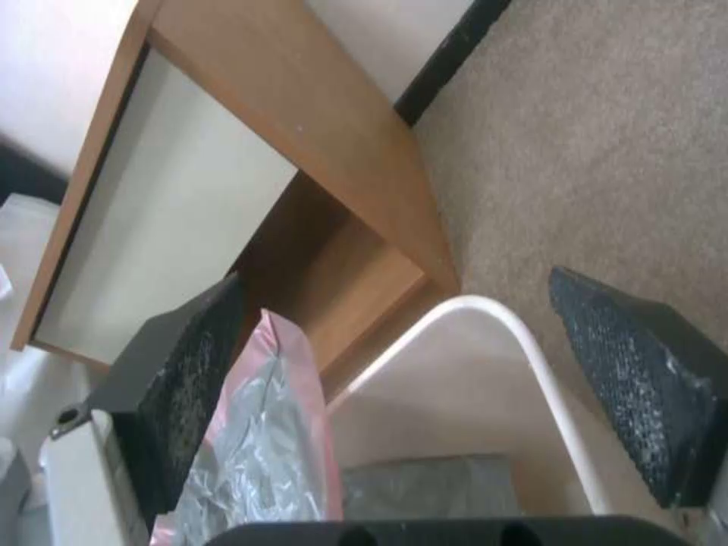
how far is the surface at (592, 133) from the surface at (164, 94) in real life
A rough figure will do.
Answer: 50 cm
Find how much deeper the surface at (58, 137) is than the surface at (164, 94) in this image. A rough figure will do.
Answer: 33 cm
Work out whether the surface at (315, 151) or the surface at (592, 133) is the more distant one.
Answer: the surface at (592, 133)
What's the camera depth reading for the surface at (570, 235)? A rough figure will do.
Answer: 46 cm
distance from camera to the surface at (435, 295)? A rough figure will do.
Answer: 56 cm
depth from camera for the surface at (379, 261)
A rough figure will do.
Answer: 60 cm
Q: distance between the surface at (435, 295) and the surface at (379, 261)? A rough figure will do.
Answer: 10 cm
